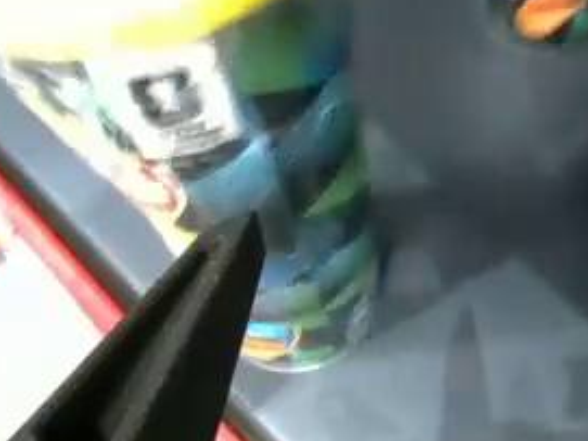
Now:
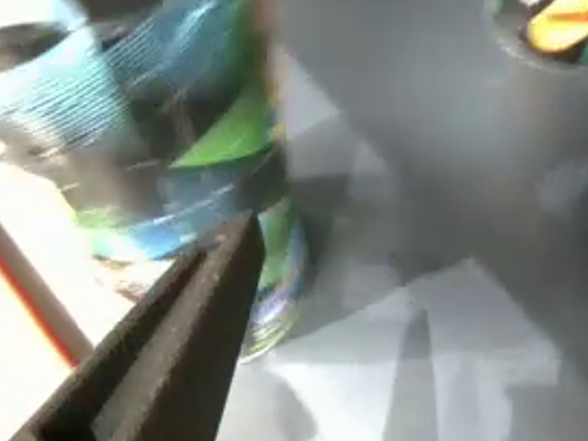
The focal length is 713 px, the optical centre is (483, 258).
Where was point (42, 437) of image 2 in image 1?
on the gripper
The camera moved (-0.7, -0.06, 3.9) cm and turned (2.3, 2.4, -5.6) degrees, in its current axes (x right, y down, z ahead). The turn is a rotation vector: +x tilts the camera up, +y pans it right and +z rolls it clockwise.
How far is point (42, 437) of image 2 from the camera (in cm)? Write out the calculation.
Same point in image 1: it moves with the camera, so can't triangulate
Estimated depth: about 7.9 cm
